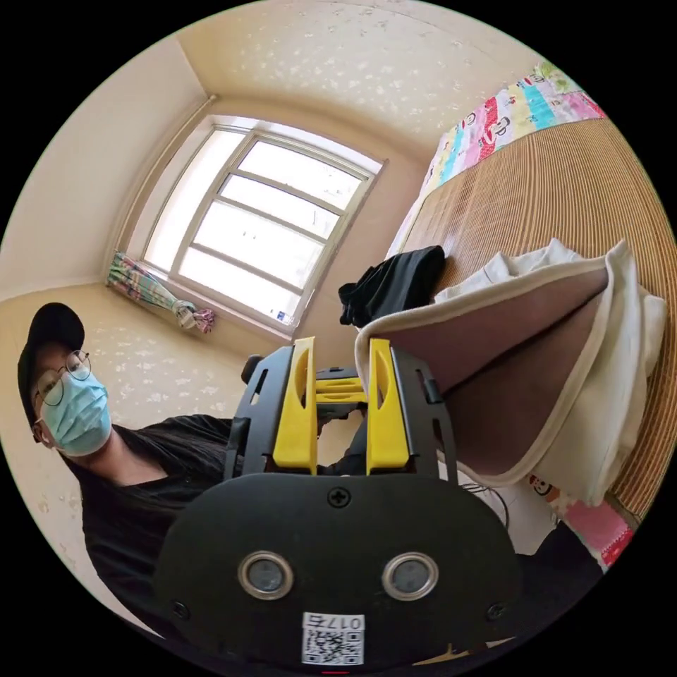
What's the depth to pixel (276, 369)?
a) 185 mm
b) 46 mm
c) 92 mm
c

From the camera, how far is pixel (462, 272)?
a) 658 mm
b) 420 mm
b

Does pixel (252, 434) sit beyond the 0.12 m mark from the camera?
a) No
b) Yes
a

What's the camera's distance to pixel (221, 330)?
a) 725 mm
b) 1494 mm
b

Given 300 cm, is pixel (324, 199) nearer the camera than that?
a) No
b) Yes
b

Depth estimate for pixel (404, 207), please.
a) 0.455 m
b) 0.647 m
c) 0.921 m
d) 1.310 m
d

